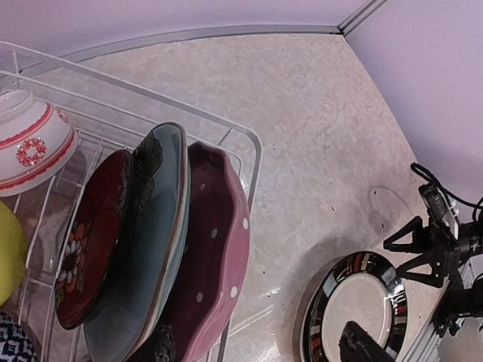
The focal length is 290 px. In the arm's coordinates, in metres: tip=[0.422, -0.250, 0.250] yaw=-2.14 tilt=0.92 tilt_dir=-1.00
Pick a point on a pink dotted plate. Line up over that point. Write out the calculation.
Pink dotted plate: pixel (202, 297)
Spot straight below the gripper: (208, 325)
Error right in the picture ~ -0.003 m
Error up in the picture ~ 0.016 m
Picture right, in the arm's axes = (cos(yaw), sin(yaw)) = (cos(-2.14), sin(-2.14)) = (-0.539, -0.842)
Picture up, in the arm's axes = (-sin(yaw), cos(yaw)) = (0.842, -0.539)
Move = error right * picture right + error up * picture up = -0.003 * (-0.539, -0.842) + 0.016 * (0.842, -0.539) = (0.015, -0.006) m
Goal = tip + move = (0.422, -0.250) + (0.015, -0.006) = (0.437, -0.256) m
Distance to move = sqrt(0.015**2 + (-0.006)**2) = 0.016 m
Already lined up (within 0.02 m)? 0.016 < 0.02, so yes
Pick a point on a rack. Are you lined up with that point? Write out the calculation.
Rack: pixel (112, 111)
Spot straight below the gripper: (208, 325)
Error right in the picture ~ -0.081 m
Error up in the picture ~ 0.232 m
Picture right, in the arm's axes = (cos(yaw), sin(yaw)) = (cos(-2.14), sin(-2.14)) = (-0.539, -0.842)
Picture up, in the arm's axes = (-sin(yaw), cos(yaw)) = (0.842, -0.539)
Move = error right * picture right + error up * picture up = -0.081 * (-0.539, -0.842) + 0.232 * (0.842, -0.539) = (0.239, -0.057) m
Goal = tip + move = (0.422, -0.250) + (0.239, -0.057) = (0.661, -0.307) m
Distance to move = sqrt(0.239**2 + (-0.057)**2) = 0.246 m
Lined up (within 0.02 m)? 0.246 >= 0.02, so no
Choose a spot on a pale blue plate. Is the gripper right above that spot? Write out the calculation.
Pale blue plate: pixel (125, 319)
Spot straight below the gripper: (208, 325)
Error right in the picture ~ -0.042 m
Error up in the picture ~ 0.001 m
Picture right, in the arm's axes = (cos(yaw), sin(yaw)) = (cos(-2.14), sin(-2.14)) = (-0.539, -0.842)
Picture up, in the arm's axes = (-sin(yaw), cos(yaw)) = (0.842, -0.539)
Move = error right * picture right + error up * picture up = -0.042 * (-0.539, -0.842) + 0.001 * (0.842, -0.539) = (0.023, 0.035) m
Goal = tip + move = (0.422, -0.250) + (0.023, 0.035) = (0.445, -0.215) m
Distance to move = sqrt(0.023**2 + 0.035**2) = 0.042 m
Lined up (within 0.02 m)? 0.042 >= 0.02, so no
